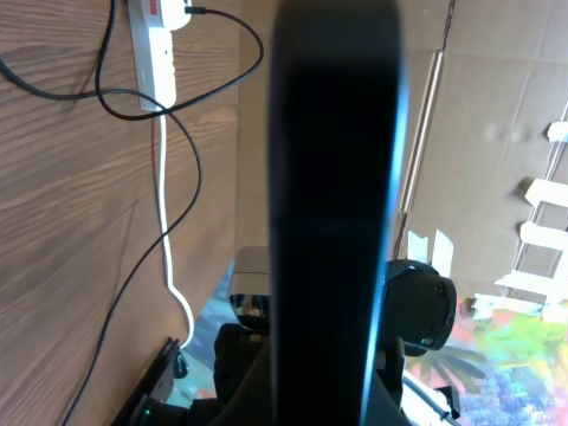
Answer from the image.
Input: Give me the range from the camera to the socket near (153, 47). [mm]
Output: 470
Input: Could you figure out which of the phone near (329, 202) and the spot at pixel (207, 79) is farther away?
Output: spot at pixel (207, 79)
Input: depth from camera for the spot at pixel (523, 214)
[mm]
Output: 919
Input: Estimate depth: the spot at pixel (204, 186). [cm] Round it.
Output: 77
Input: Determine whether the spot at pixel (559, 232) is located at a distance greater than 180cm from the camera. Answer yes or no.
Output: No.
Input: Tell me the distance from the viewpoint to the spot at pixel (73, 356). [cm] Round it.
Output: 44
